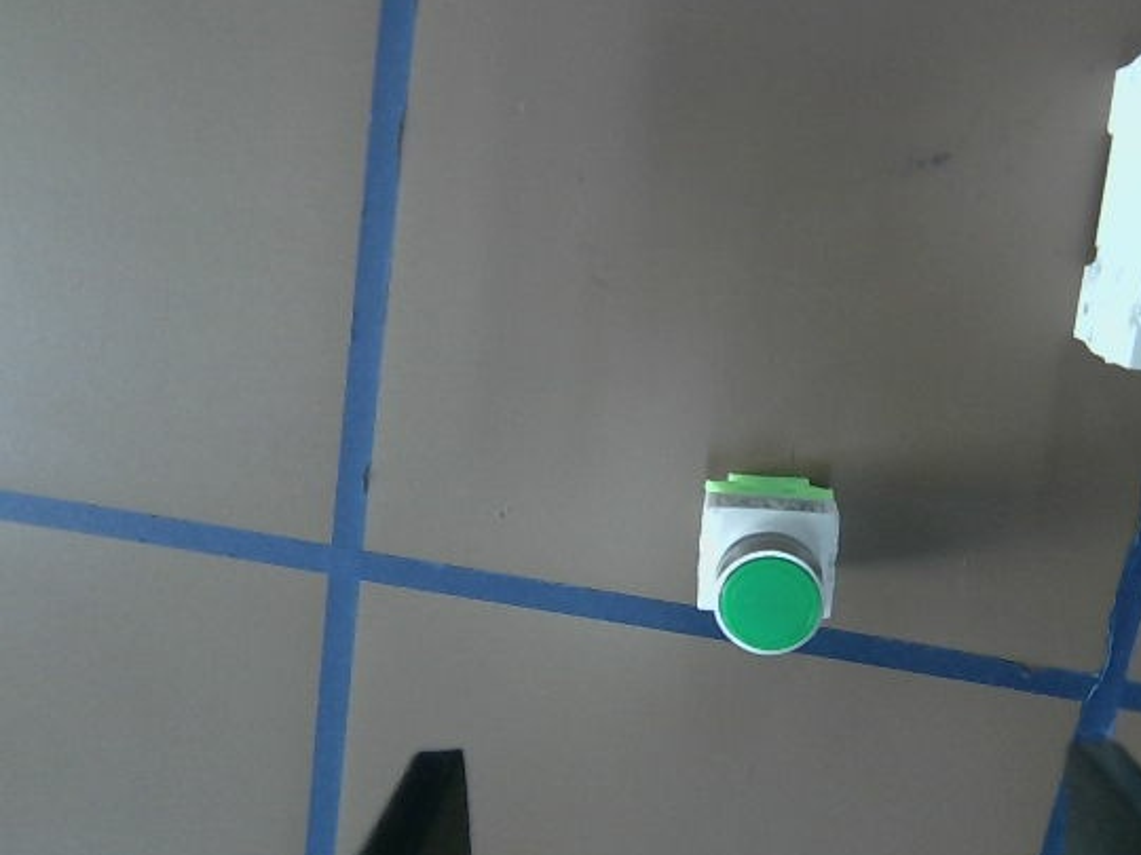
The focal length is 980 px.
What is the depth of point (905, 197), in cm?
27.0
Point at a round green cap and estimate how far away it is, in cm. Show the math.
Position in the image: (772, 598)
Endpoints: (719, 603), (820, 603)
Size in the image = 820 − 719 = 101 px
Real size ≈ 2.4 cm
Distance = focal length × real size / size in the image = 980 × 2.4 / 101 = 23.3 cm
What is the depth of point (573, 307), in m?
0.282
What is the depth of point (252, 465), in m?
0.298
